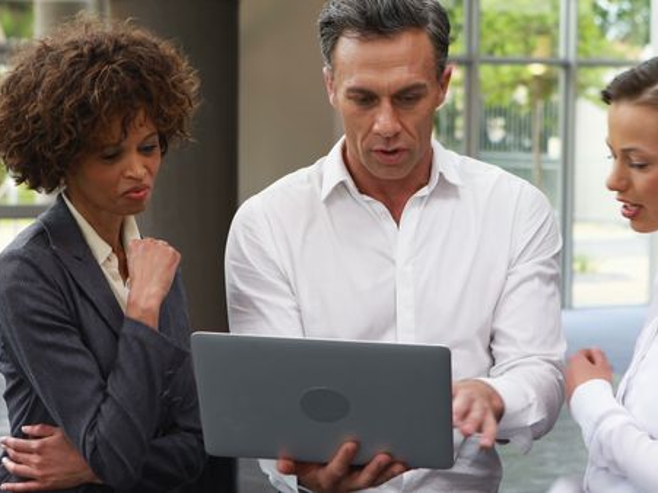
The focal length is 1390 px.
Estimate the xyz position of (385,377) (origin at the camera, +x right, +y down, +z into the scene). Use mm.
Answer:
(99, 226, 2410)

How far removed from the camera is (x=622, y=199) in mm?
2570

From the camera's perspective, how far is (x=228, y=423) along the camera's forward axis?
2.55 metres

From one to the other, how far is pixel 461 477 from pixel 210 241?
684 cm

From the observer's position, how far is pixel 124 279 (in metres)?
2.83

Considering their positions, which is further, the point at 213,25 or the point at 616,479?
the point at 213,25

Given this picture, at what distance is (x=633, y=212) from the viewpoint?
2579 millimetres

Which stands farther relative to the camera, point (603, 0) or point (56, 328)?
point (603, 0)

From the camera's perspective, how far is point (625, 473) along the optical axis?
245 cm

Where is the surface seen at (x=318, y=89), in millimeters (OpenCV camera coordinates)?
(-88, -1355, 12046)

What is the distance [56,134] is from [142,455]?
63 centimetres

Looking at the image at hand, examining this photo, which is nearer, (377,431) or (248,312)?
(377,431)

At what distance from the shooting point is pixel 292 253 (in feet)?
10.2

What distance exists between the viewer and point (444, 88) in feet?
10.1

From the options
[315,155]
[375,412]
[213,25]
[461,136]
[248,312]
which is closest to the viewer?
[375,412]

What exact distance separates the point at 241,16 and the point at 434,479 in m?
9.34

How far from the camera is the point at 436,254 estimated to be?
3.09 meters

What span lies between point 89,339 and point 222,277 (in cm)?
758

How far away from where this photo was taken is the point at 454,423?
254cm

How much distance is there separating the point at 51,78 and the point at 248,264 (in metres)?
0.64

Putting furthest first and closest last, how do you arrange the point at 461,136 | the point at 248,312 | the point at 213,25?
the point at 461,136 → the point at 213,25 → the point at 248,312

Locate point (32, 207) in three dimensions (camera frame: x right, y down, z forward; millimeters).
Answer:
(-2922, -382, 13836)

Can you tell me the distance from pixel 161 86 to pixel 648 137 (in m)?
0.95
